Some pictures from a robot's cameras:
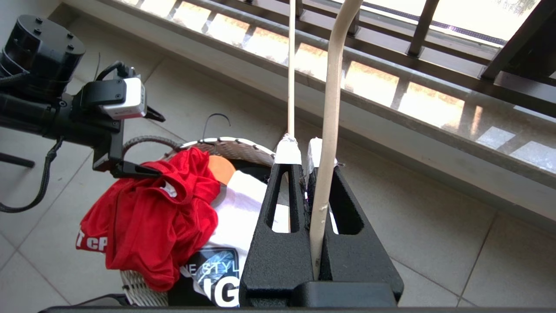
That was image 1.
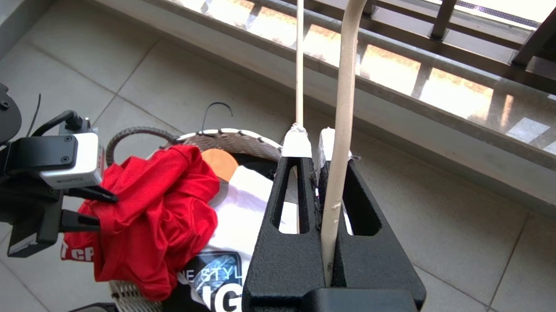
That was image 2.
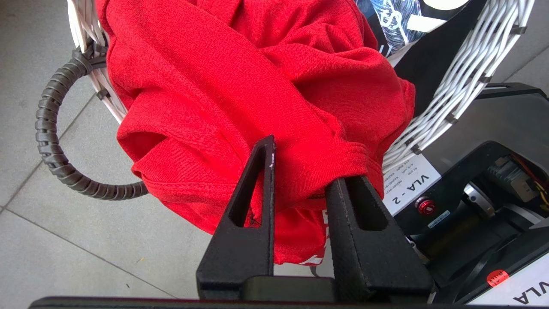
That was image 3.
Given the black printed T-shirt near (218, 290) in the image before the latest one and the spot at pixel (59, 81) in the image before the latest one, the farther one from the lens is the spot at pixel (59, 81) in the image before the latest one.
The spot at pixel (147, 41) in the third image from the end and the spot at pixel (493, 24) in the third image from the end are 1055 millimetres apart.
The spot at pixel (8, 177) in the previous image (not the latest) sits 272 millimetres from the camera.
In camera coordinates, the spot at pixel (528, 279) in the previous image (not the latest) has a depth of 644 millimetres.
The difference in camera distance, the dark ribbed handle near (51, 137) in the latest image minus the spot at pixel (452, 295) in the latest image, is -117 millimetres.
